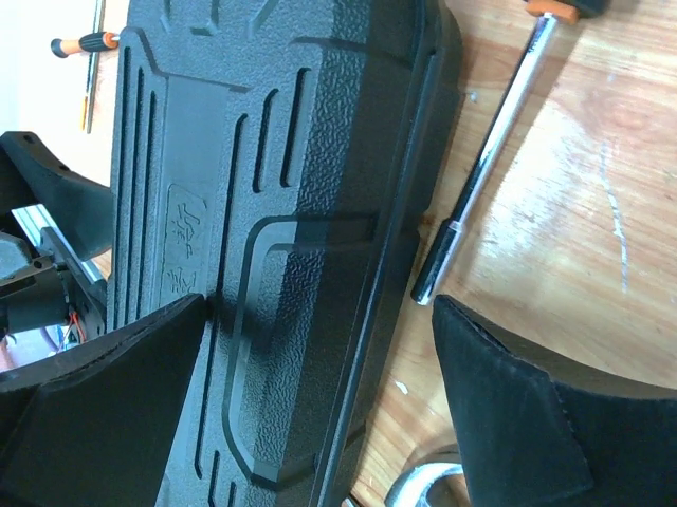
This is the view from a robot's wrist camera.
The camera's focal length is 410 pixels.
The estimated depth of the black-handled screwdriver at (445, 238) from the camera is 14.6 cm.
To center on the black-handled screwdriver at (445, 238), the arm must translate right.
